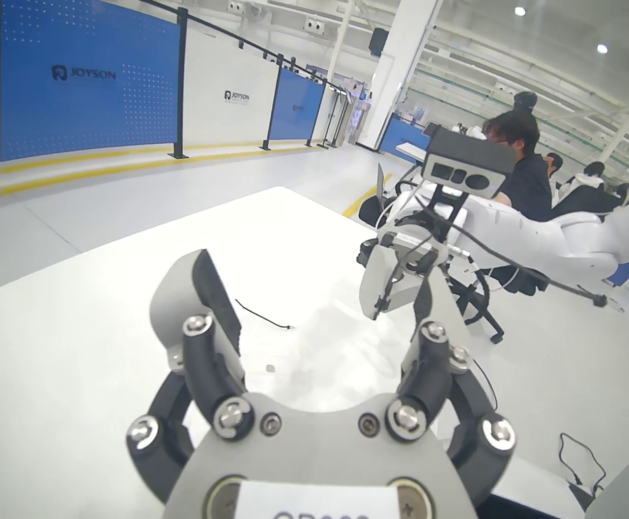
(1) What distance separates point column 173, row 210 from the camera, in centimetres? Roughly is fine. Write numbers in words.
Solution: one hundred sixty centimetres
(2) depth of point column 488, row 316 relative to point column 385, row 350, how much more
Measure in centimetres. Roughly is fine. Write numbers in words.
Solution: one hundred five centimetres
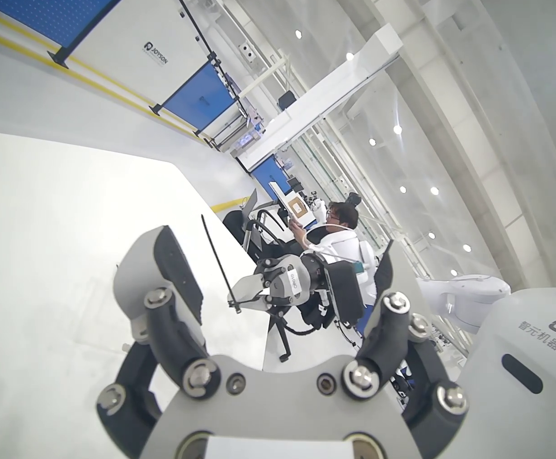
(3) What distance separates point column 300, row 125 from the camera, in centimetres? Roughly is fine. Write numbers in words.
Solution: four hundred fifty-five centimetres
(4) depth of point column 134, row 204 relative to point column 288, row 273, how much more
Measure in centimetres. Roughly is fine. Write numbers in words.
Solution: fourteen centimetres
